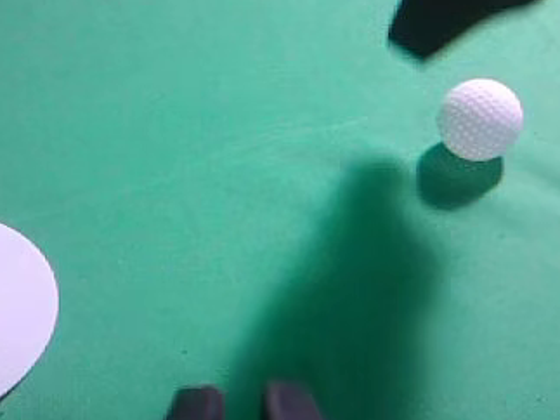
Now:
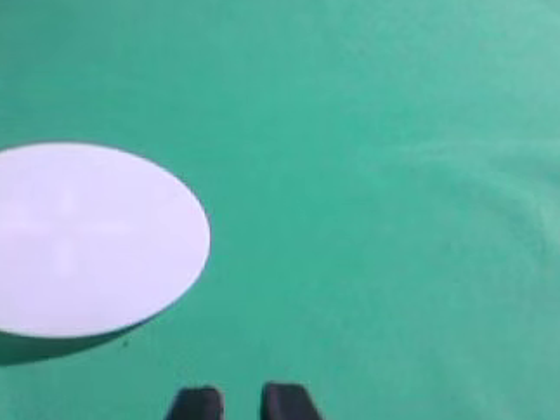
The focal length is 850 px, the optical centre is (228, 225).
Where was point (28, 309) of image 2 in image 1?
out of view
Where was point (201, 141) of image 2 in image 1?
[31, 181]
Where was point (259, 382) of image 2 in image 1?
out of view
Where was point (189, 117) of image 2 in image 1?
[15, 155]
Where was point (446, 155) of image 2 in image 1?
[249, 156]
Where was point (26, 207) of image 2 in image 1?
out of view
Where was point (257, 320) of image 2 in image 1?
[110, 362]
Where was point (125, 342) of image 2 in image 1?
[1, 410]
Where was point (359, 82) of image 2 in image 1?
[165, 86]
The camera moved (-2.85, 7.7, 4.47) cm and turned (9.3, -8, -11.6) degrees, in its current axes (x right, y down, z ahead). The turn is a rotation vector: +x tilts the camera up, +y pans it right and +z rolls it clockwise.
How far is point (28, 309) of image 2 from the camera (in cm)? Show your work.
Match in image 1: out of view, so can't triangulate
Depth ~ 31.8 cm
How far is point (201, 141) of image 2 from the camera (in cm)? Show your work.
Match in image 1: (31, 181)
Lens distortion: small
With the camera's turn undone = (31, 181) rotated by (-9.3, 8, 11.6) degrees = (151, 292)
Shift in y = 292 - 141 = 151 px
Pixels from centre = 292 - 225 = 67 px
Depth = (focal length * move down - pixels from centre * move ahead) / shift = (850 * 7.7 - 67 * 4.47) / 151 = (6545 - 299.49) / 151 = 6245.51 / 151 = 41.4 cm
